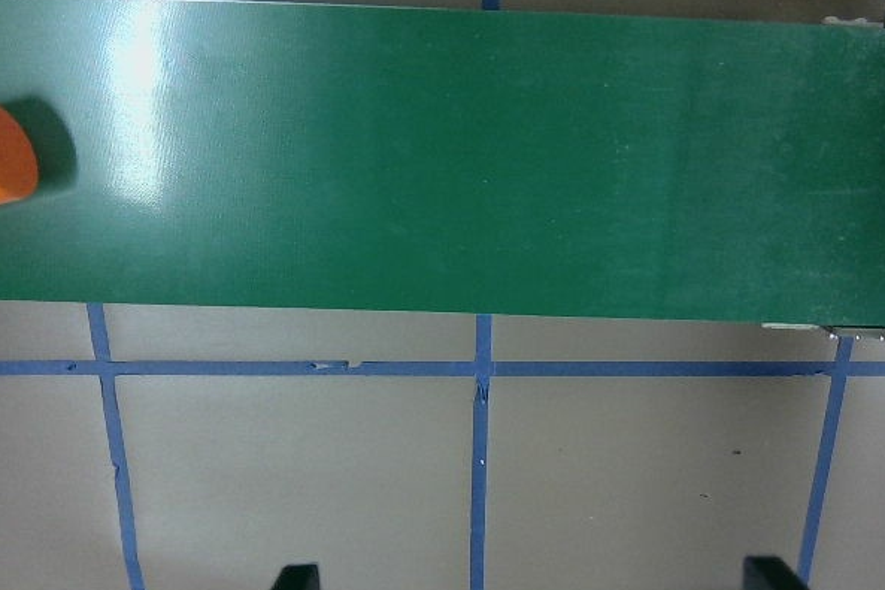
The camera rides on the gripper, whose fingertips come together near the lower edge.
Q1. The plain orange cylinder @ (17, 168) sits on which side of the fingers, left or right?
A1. left

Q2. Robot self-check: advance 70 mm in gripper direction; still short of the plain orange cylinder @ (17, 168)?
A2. yes

